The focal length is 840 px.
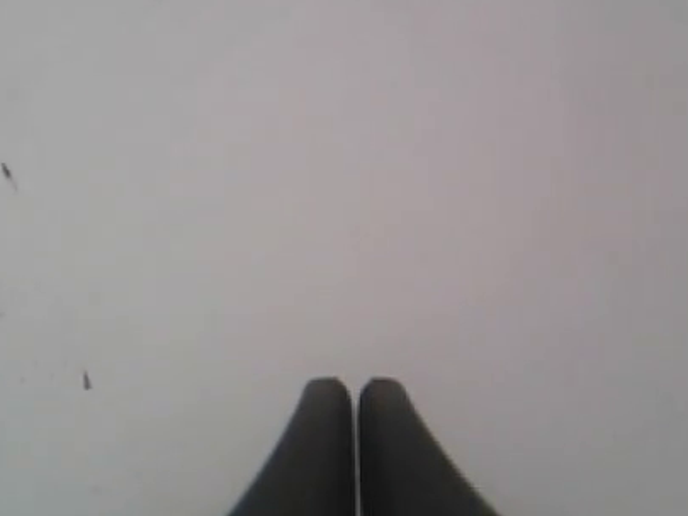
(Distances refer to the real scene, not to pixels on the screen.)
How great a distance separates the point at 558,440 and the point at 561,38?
97 millimetres

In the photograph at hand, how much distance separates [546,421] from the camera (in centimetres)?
20.9

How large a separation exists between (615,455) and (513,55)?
0.332 feet

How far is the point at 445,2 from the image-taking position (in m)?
0.19

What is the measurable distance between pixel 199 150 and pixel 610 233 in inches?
3.87

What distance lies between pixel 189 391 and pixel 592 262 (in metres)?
0.10

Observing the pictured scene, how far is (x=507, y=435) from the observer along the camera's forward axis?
211mm

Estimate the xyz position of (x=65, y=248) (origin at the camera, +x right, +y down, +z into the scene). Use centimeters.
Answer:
(-6.9, -0.2, 20.6)

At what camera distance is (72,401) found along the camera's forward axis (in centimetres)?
21.6

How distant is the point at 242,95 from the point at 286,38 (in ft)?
0.06

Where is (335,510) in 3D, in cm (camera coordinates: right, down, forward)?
(-0.1, 2.7, 8.9)

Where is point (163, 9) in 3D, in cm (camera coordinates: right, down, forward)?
(-4.1, -5.7, 19.0)

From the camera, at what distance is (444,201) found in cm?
19.7

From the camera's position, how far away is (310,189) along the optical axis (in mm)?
198

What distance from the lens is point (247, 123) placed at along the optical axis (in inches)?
7.70

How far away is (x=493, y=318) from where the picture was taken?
0.669ft

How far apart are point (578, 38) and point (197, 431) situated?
0.13m

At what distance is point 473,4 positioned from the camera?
185mm
